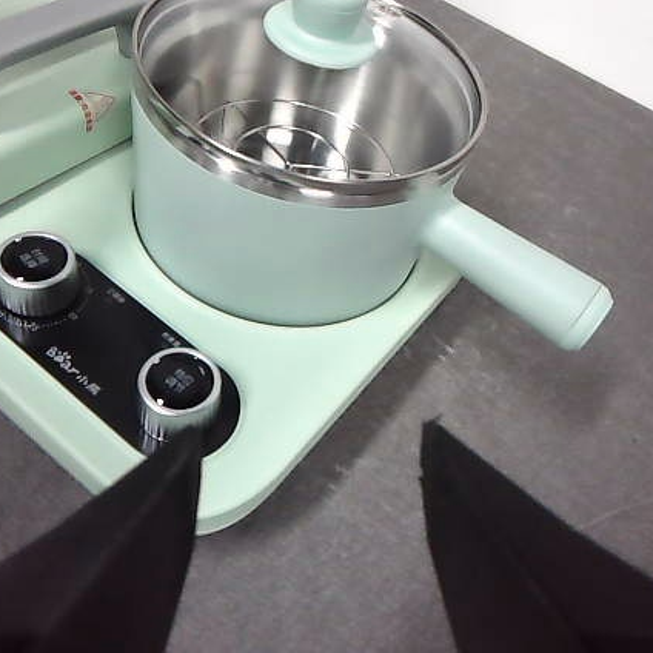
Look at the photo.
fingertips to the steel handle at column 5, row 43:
0.133 meters to the left, 0.059 meters up, 0.217 meters forward.
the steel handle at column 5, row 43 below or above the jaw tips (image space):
Above.
